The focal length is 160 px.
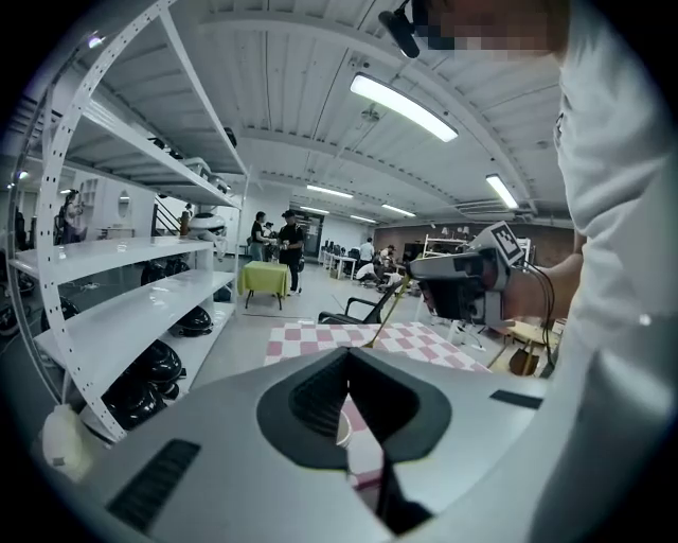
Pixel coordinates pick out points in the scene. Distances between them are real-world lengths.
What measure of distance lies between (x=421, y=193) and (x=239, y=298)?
460.9 cm

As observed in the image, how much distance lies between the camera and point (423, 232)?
4.67m

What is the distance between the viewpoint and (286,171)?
11.618 feet

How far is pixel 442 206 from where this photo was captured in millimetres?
3744

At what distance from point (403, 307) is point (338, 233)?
2848mm

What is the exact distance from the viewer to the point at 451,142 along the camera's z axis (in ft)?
5.39

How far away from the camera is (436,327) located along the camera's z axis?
2533 mm

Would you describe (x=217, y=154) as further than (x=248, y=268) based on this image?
No

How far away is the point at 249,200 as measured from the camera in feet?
14.45

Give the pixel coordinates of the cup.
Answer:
(342, 426)

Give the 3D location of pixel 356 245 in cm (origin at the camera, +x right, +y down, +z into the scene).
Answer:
(46.9, -82.0, 503.0)

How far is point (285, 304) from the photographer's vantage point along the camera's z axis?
2.66m

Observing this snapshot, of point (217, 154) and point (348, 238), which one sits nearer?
point (217, 154)

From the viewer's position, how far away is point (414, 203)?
14.085ft

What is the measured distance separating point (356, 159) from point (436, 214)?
3.17m

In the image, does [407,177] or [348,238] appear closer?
[407,177]

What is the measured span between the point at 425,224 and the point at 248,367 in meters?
5.33

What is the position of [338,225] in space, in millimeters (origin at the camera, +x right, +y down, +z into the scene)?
(-100, -1419, 4829)
